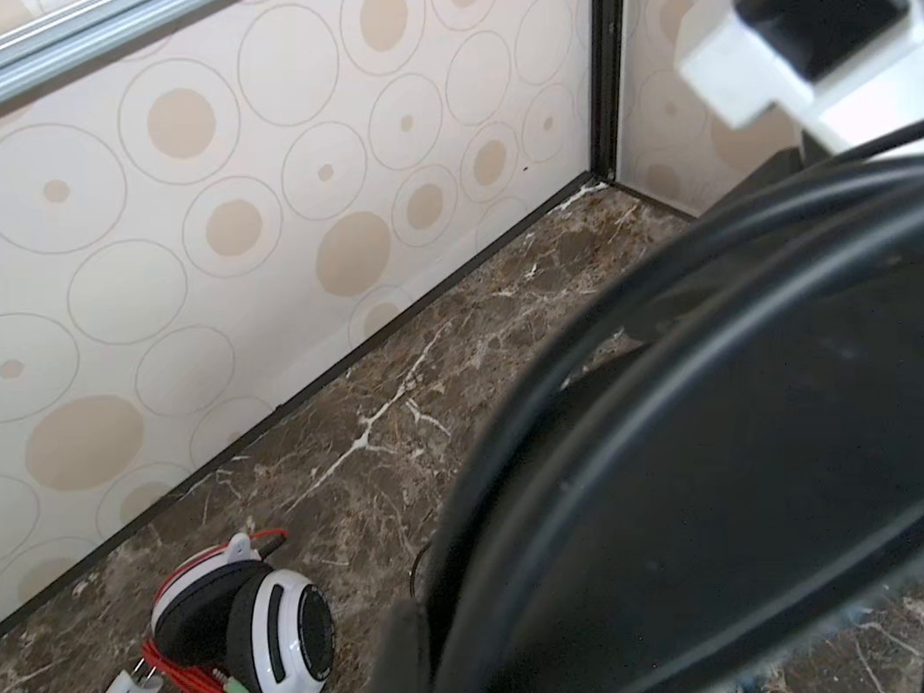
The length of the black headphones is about 14.4cm.
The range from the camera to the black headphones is 43.9cm.
